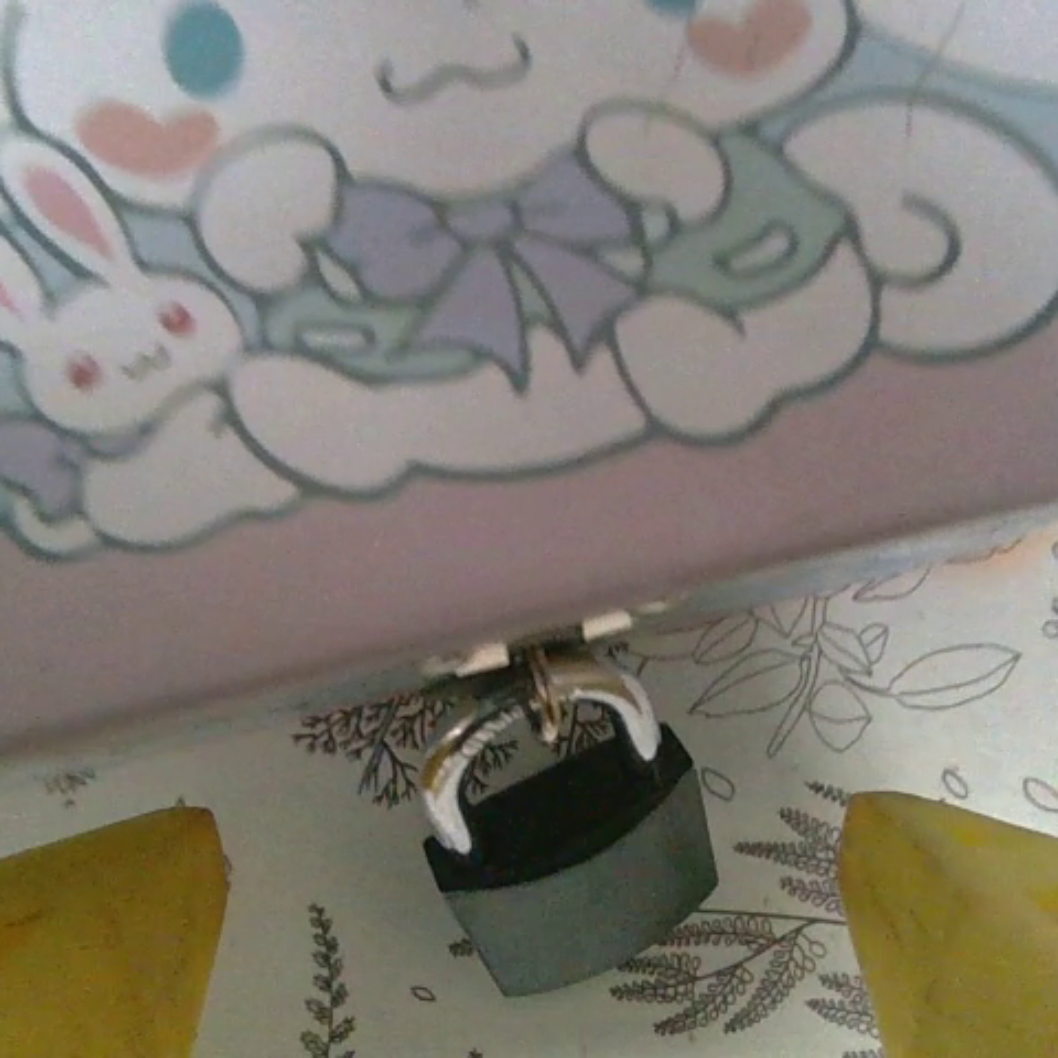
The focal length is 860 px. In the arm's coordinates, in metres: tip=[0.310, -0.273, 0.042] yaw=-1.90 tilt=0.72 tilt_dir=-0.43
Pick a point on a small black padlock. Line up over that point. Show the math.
Small black padlock: at (574, 865)
Where the gripper would land: (524, 837)
Gap right in the picture ≈ 0.005 m
Gap up in the picture ≈ -0.003 m
Picture right, in the arm's axes = (cos(yaw), sin(yaw)) = (cos(-1.90), sin(-1.90)) = (-0.323, -0.946)
Picture up, in the arm's axes = (-sin(yaw), cos(yaw)) = (0.946, -0.323)
Move = gap right × picture right + gap up × picture up = 0.005 × (-0.323, -0.946) + (-0.003) × (0.946, -0.323) = (-0.004, -0.004) m
New position = tip + move = (0.310, -0.273) + (-0.004, -0.004) = (0.306, -0.277) m
Length of the move = √((-0.004)² + (-0.004)²) = 0.006 m
Lined up already (within 0.02 m)? 0.006 < 0.02, so yes
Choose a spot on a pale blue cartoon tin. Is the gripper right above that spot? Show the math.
Pale blue cartoon tin: at (463, 331)
Where the gripper would land: (524, 837)
Gap right in the picture ≈ -0.007 m
Gap up in the picture ≈ 0.037 m
Picture right, in the arm's axes = (cos(yaw), sin(yaw)) = (cos(-1.90), sin(-1.90)) = (-0.323, -0.946)
Picture up, in the arm's axes = (-sin(yaw), cos(yaw)) = (0.946, -0.323)
Move = gap right × picture right + gap up × picture up = -0.007 × (-0.323, -0.946) + 0.037 × (0.946, -0.323) = (0.037, -0.005) m
New position = tip + move = (0.310, -0.273) + (0.037, -0.005) = (0.347, -0.278) m
Length of the move = √(0.037² + (-0.005)²) = 0.037 m
Lined up (within 0.02 m)? 0.037 ≥ 0.02, so no
